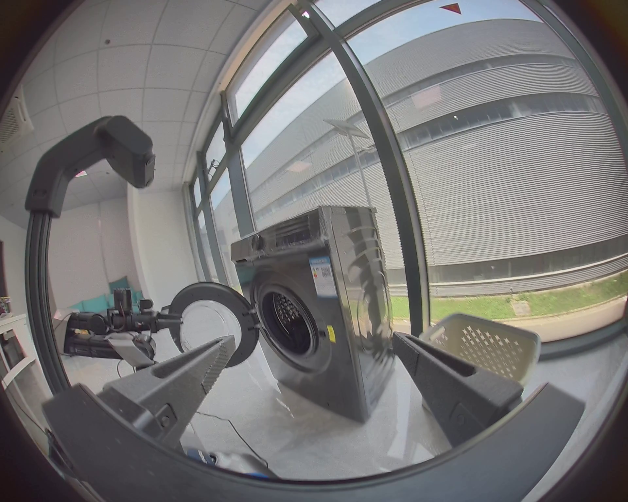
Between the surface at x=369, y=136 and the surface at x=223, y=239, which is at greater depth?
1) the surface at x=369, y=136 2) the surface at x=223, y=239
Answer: 2
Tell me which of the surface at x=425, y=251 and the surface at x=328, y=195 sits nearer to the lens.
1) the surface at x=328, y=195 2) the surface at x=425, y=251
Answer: 2
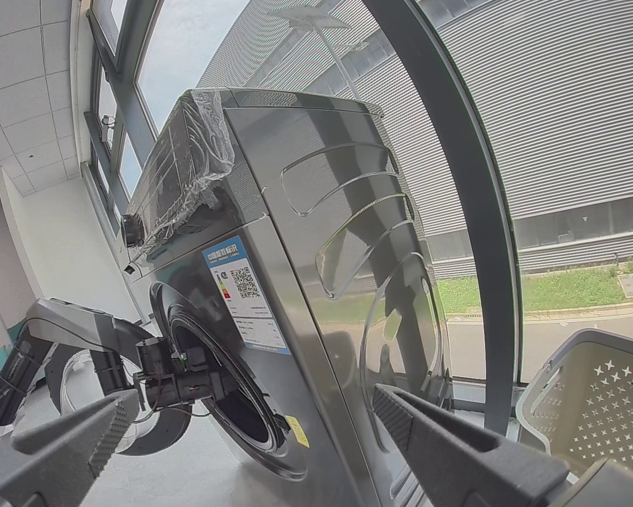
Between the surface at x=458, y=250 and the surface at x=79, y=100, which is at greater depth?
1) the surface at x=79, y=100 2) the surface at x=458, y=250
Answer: 1
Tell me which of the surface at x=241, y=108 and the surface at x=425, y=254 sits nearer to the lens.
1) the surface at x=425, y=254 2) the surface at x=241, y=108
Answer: 2
